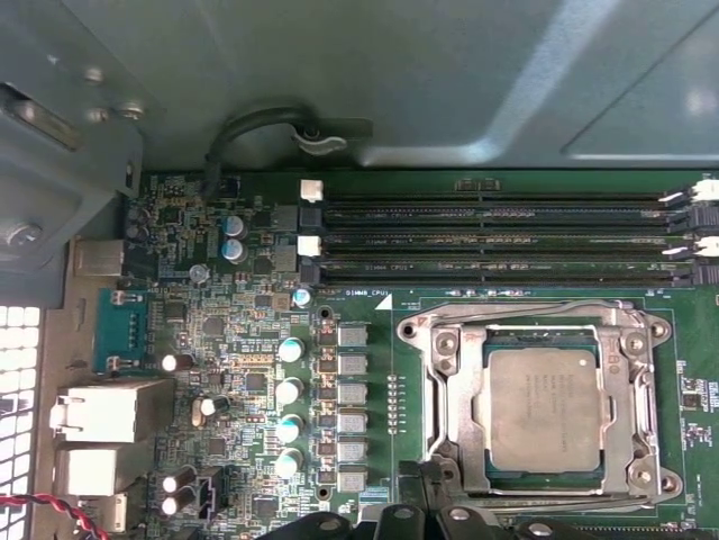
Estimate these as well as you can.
Which sits closer to the camera, pixel (x=118, y=156) or pixel (x=447, y=377), in this frame? Use a full sentence.
Looking at pixel (x=118, y=156) and pixel (x=447, y=377), what sits nearer the lens is pixel (x=118, y=156).
Which sits closer to the camera, pixel (x=585, y=115) or pixel (x=662, y=198), in this frame? Use a full sentence.
Looking at pixel (x=585, y=115) and pixel (x=662, y=198), what sits nearer the lens is pixel (x=585, y=115).
I want to know how far pixel (x=457, y=462) is from the camera. Use a full sentence.
Pixel (x=457, y=462) is at a depth of 159mm.
Does the gap between the lens and pixel (x=645, y=260) exceed 200mm? Answer yes or no.
no
Does the gap between the lens and pixel (x=76, y=287) exceed 80mm? Answer yes or no.
yes
